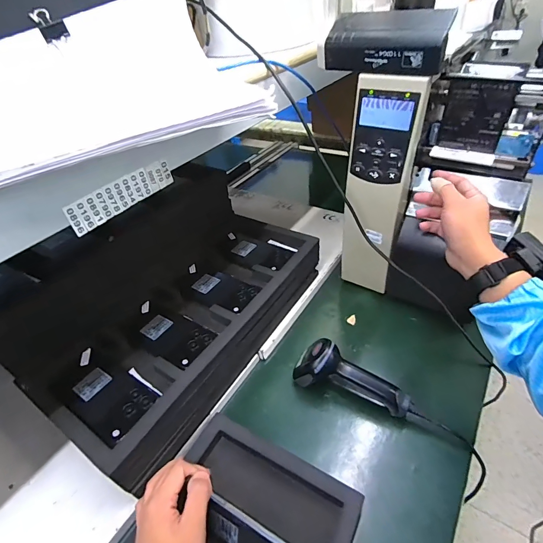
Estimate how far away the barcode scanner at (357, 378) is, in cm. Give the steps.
Edge pixels: (294, 367), (412, 404)
Actual size ≈ 18.7 cm
Apparent size = √((412 − 294)² + (404 − 367)²) = 124 px
Focal length ≈ 330 px
Depth = focal length × actual size / apparent size = 330 × 18.7 / 124 = 49.8 cm
